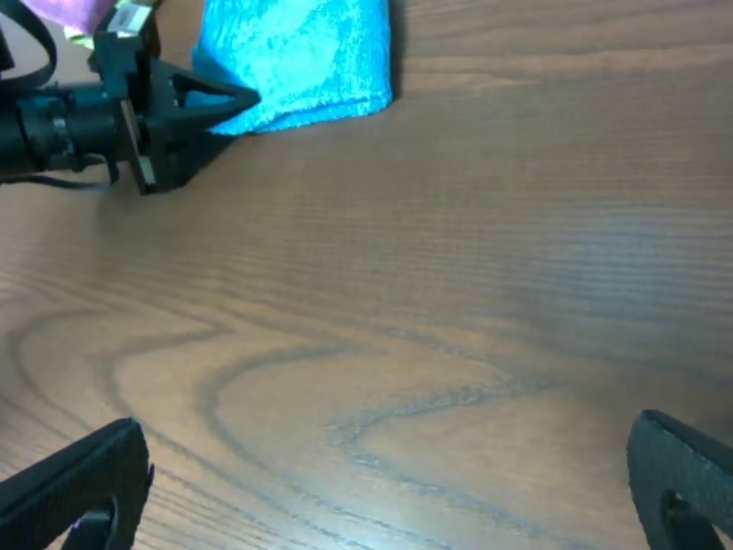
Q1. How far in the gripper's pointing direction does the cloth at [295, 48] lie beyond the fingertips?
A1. 12.6 inches in the pointing direction.

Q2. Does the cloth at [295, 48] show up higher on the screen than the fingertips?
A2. Yes.

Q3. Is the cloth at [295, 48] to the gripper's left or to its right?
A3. Hmm, left.

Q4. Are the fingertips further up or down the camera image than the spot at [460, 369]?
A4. In the camera image, the fingertips appear further down.

